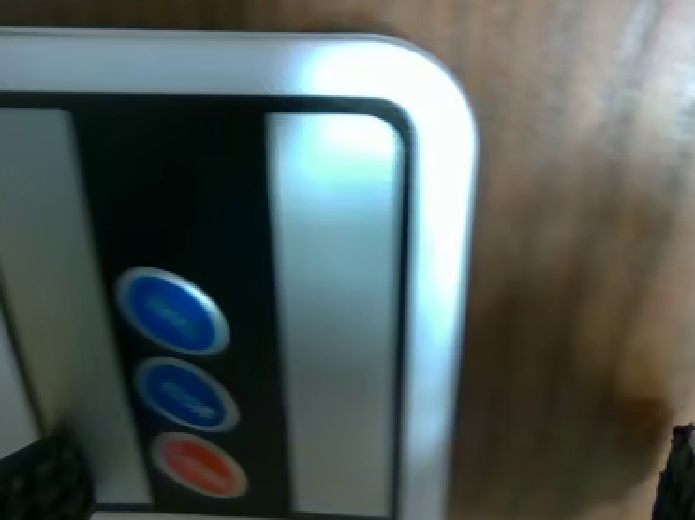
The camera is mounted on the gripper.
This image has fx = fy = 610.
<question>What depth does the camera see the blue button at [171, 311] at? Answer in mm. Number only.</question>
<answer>81</answer>
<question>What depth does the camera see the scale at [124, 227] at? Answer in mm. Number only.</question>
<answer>76</answer>
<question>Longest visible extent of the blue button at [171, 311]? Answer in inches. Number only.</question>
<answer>0.6</answer>
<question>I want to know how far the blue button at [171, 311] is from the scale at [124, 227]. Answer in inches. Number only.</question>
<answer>0.5</answer>
